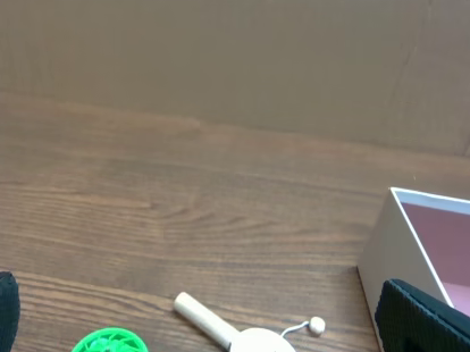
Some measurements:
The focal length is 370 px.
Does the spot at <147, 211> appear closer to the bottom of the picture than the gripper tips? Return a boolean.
false
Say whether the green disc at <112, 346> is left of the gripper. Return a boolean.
true
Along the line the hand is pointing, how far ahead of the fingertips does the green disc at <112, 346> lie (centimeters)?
8.7cm
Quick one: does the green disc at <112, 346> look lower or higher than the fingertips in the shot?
lower
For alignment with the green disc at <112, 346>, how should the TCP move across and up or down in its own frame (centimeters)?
left 5.6cm, then down 13.7cm
